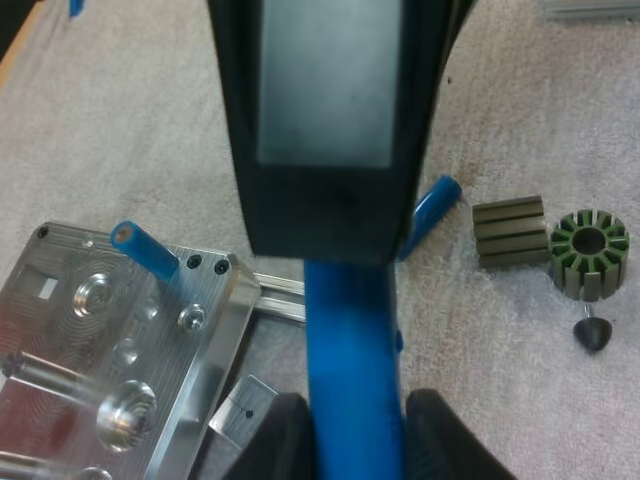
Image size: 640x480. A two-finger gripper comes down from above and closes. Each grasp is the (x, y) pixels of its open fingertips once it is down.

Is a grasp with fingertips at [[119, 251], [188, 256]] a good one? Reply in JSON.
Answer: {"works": true}

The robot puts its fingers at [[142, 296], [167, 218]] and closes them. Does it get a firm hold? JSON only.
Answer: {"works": true}

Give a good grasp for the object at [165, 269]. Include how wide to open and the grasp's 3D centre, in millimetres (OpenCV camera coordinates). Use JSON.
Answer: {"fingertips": [[131, 281], [173, 231]], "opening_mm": 41, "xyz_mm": [-114, 3, 388]}

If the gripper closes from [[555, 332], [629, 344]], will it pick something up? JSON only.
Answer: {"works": true}

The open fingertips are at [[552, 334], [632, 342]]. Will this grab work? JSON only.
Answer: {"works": true}

